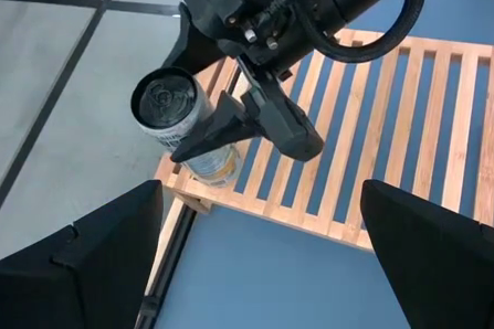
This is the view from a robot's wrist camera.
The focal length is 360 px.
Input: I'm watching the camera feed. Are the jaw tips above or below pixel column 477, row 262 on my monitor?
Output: above
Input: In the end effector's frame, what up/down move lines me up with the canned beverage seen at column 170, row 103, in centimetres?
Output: down 2 centimetres
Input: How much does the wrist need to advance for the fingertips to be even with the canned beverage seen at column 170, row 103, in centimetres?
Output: 18 centimetres
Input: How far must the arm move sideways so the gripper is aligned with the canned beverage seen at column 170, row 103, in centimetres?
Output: left 6 centimetres
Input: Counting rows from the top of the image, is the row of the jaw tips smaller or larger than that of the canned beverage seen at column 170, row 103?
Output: larger
